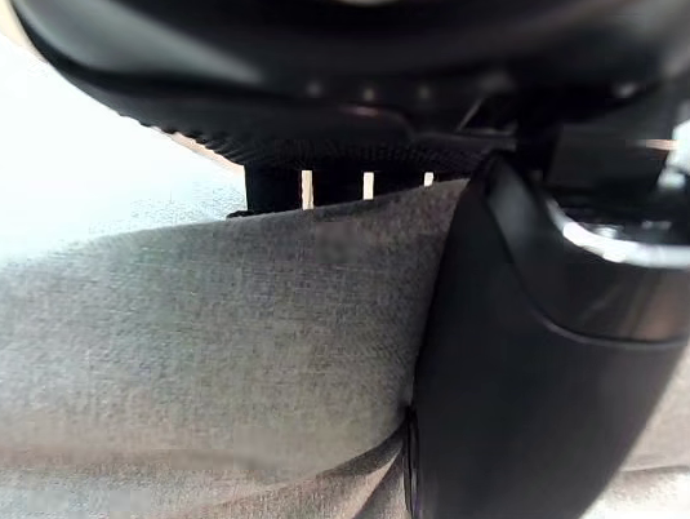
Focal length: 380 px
How far from the camera would you say the surface at 511,517 is (m)? Round it. Just the number.
0.06
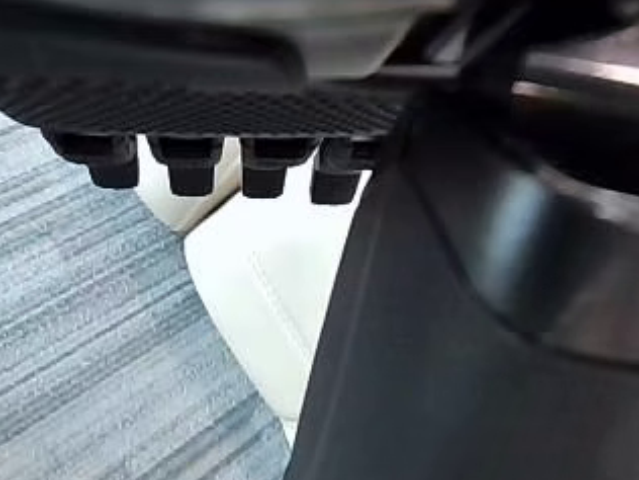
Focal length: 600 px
How far from the camera would you say the surface at 453,460 is (m)? Round it. Just the number.
0.05
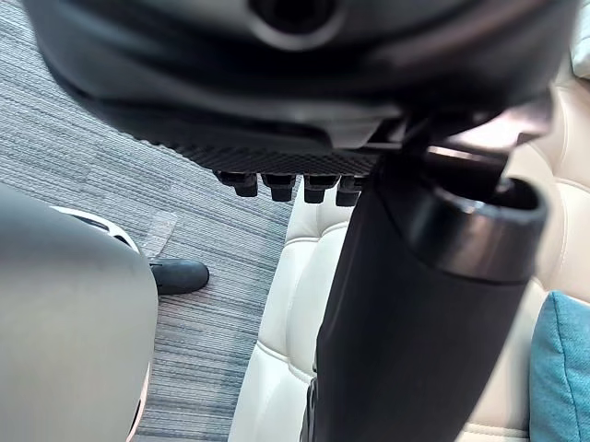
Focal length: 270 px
How far from the camera would you say the surface at 238,31 is (m)? Round it. Just the number.
0.04
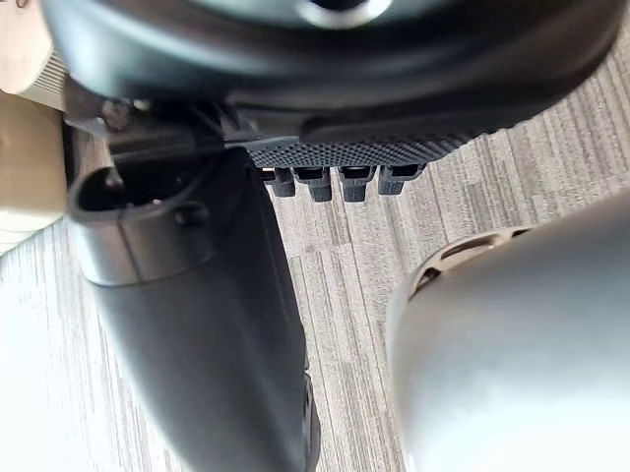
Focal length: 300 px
How far from the camera would you say the surface at 366,380 is (m)? Round it. Just the number.
0.65
